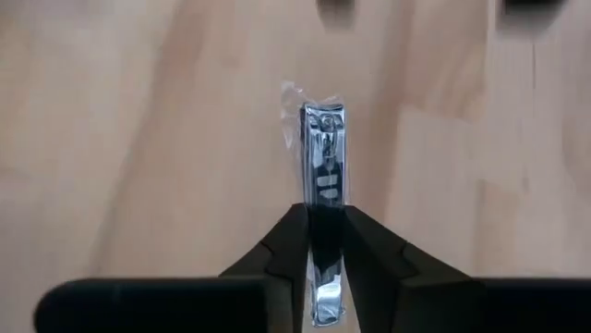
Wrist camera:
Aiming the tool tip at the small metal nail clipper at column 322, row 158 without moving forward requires two millimetres to the left and twenty-five millimetres up.
